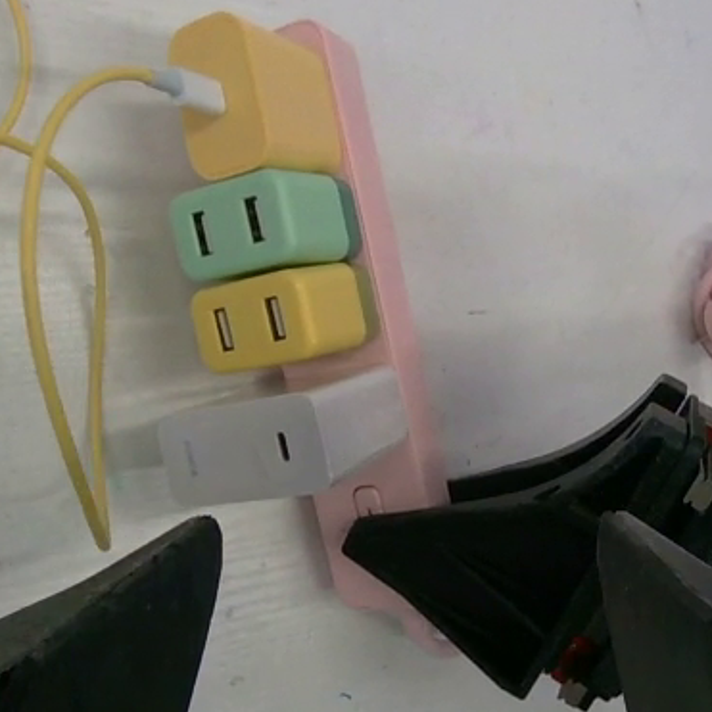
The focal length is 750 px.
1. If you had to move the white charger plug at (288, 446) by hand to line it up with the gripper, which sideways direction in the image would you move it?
right
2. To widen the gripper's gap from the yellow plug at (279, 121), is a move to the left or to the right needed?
right
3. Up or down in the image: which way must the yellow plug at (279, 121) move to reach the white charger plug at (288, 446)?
down
